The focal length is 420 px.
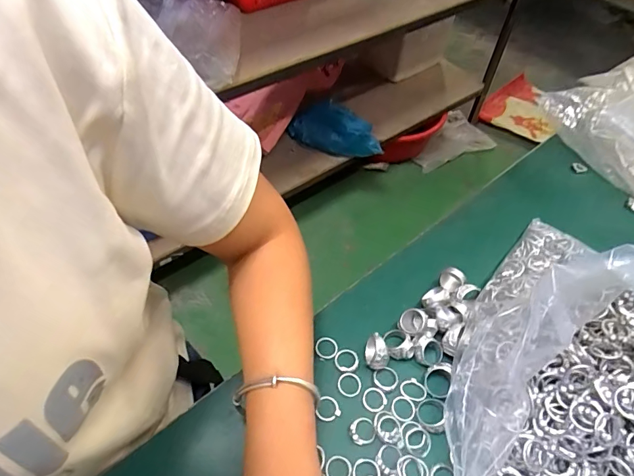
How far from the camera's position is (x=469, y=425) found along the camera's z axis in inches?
12.71

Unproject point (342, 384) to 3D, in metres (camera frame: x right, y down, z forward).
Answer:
(0.023, 0.128, 0.364)

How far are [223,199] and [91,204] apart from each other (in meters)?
0.096

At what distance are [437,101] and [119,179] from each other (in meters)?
1.384

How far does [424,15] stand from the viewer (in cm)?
107.9

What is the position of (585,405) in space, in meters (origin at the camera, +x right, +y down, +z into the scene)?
(0.179, 0.112, 0.280)

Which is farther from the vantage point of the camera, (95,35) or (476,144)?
(476,144)

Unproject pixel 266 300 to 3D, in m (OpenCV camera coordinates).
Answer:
(-0.041, 0.051, 0.338)

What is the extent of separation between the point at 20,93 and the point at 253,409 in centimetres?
23.3

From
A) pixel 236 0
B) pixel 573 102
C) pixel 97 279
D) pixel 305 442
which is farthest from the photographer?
pixel 236 0

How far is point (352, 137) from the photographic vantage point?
121.4 centimetres

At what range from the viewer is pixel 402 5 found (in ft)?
3.698

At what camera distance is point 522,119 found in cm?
161.4

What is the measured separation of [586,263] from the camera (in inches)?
10.10

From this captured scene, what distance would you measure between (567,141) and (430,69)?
983mm

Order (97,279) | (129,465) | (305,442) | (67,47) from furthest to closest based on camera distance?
(129,465) > (305,442) > (97,279) > (67,47)

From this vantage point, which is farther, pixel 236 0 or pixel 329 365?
pixel 236 0

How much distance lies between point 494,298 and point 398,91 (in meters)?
1.214

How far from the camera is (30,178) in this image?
0.589ft

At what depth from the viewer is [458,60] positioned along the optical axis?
1.680 metres

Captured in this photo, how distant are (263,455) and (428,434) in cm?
14.2

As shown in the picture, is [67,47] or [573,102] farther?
[573,102]

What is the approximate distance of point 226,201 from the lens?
0.288 meters
